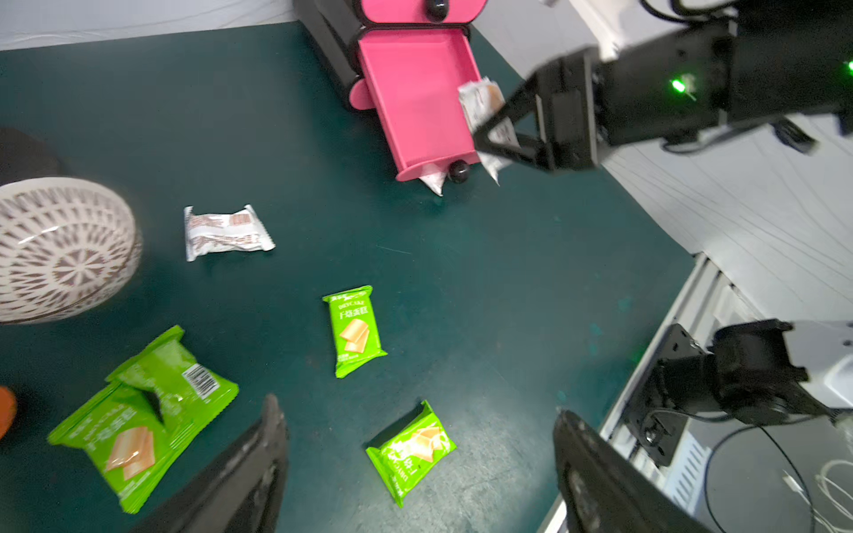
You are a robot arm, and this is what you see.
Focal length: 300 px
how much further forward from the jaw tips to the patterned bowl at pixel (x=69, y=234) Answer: 7.1 in
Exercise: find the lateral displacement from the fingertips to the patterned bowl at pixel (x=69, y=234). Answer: Left 12.2 in
